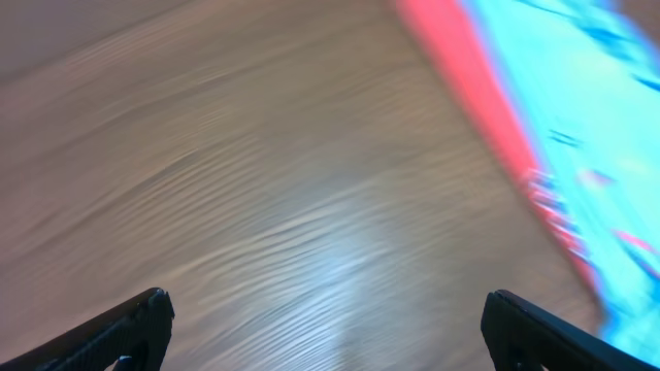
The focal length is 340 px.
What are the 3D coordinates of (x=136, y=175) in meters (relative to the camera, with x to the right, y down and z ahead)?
(-0.213, -0.010, 0.373)

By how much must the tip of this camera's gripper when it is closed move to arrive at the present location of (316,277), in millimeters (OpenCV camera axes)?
(-10, 50, 207)

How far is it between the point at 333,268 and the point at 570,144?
0.255m

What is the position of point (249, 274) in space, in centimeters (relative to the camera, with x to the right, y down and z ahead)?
(-7.3, 8.4, 31.2)

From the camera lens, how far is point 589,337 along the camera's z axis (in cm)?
6.5

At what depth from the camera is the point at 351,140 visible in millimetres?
354

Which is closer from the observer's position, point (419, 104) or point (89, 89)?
point (419, 104)

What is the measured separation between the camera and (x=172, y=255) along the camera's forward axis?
0.329 m

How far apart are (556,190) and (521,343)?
0.920 feet

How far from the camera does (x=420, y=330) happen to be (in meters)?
0.274

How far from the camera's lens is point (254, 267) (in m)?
0.314

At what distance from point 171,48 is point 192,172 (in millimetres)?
198

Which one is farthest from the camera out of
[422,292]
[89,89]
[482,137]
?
[89,89]

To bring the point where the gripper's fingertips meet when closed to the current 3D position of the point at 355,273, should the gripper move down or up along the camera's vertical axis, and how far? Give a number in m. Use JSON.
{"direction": "down", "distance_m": 0.045}

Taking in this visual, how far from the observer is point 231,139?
375mm

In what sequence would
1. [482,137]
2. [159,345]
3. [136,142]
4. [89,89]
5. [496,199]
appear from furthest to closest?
[89,89], [136,142], [482,137], [496,199], [159,345]

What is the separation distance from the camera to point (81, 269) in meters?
0.335

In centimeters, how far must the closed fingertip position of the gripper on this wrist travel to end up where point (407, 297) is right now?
21.2

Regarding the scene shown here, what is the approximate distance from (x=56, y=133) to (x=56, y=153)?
1.19 inches

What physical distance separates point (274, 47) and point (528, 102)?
298 mm

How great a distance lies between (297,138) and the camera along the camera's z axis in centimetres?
36.4

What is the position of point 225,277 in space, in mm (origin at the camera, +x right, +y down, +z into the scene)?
(-95, 88, 313)

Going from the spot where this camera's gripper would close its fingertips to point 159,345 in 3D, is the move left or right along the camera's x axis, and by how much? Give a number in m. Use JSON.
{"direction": "left", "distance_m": 0.044}

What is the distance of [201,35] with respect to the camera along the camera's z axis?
450 millimetres

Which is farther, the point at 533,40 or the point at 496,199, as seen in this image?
the point at 533,40

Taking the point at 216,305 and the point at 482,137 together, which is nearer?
the point at 216,305

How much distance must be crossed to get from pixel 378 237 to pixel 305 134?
0.450ft
